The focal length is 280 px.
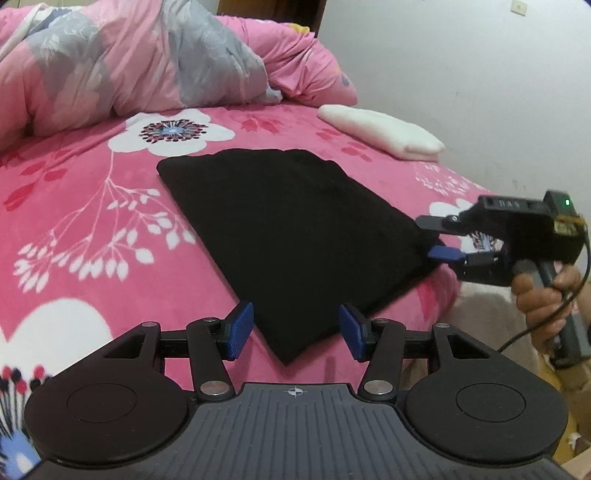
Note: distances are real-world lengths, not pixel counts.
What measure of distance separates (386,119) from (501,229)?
549 millimetres

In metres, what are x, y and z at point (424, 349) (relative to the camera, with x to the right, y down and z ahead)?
(0.046, 0.038, 0.087)

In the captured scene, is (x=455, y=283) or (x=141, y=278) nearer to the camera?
(x=141, y=278)

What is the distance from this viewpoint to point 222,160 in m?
0.338

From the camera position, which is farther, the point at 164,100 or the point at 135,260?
the point at 164,100

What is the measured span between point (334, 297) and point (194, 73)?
58.3cm

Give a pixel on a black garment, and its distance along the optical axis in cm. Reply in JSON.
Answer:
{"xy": [292, 229], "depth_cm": 26.6}

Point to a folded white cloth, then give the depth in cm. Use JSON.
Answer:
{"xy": [381, 129], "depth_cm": 58.8}

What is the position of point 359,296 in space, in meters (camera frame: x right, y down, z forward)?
(0.052, 0.044, 0.221)

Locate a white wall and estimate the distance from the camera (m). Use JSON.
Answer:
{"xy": [480, 74], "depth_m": 0.947}

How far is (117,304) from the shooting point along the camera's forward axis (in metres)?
0.166

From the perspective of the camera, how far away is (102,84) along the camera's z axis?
0.345 metres

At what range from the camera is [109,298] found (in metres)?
0.168

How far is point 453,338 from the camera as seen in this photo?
8.0cm

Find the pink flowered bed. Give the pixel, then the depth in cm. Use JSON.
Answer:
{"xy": [92, 207], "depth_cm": 24.5}

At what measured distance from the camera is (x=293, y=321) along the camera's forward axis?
0.190m

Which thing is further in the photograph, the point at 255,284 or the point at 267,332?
the point at 255,284

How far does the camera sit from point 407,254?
10.74 inches

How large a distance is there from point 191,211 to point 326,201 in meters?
0.150

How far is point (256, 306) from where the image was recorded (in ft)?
0.637

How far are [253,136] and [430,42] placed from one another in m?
1.346
